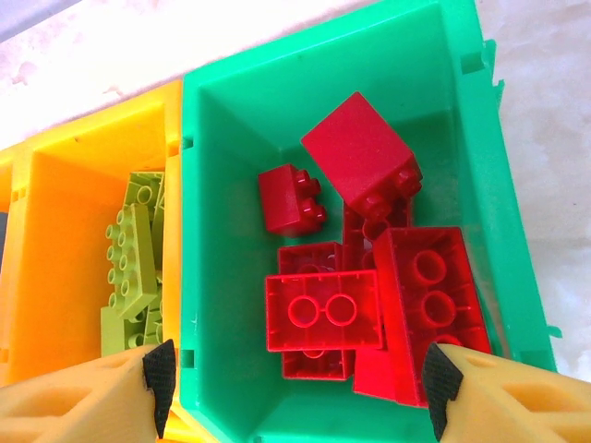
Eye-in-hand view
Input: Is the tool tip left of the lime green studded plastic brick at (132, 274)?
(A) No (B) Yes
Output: (A) No
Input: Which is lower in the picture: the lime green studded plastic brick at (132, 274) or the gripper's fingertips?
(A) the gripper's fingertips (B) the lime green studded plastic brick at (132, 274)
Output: (A) the gripper's fingertips
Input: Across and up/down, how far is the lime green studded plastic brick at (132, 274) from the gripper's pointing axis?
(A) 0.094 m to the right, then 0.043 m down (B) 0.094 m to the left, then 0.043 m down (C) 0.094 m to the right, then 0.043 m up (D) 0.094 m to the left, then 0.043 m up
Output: (B) 0.094 m to the left, then 0.043 m down
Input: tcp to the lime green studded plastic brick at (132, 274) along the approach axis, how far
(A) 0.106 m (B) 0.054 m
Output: (A) 0.106 m
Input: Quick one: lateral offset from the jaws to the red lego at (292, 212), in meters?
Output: 0.002 m to the left.
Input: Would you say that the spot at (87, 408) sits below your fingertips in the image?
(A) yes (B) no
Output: (A) yes
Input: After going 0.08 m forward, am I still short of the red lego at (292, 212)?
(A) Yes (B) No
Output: (A) Yes
